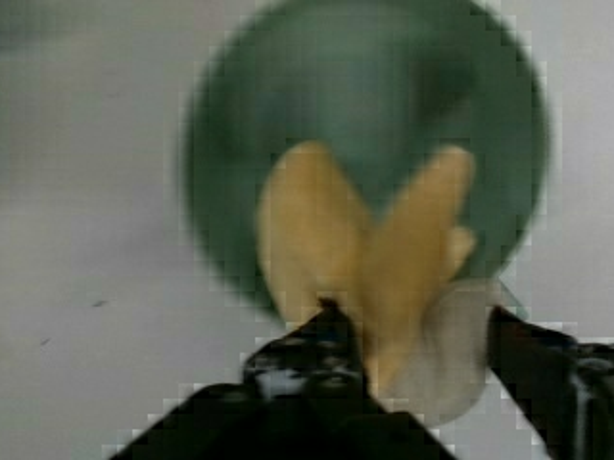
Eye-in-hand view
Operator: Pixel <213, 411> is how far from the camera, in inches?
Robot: approximately 4.0 inches
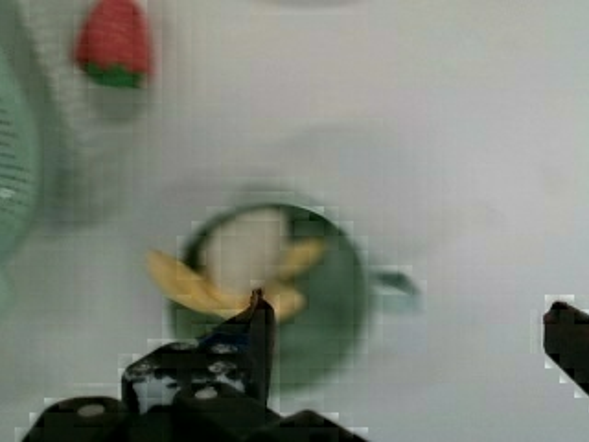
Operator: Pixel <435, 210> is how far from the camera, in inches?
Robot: approximately 15.3 inches
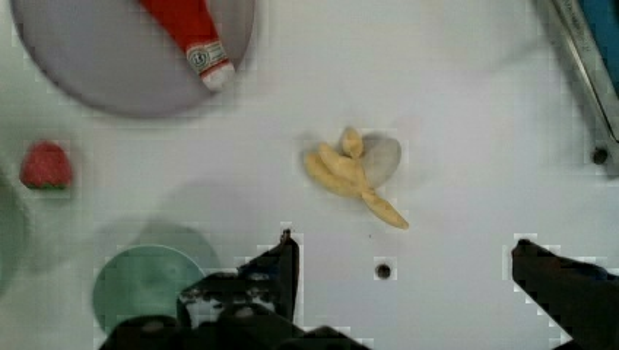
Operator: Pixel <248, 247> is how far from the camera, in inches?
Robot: approximately 19.0 inches
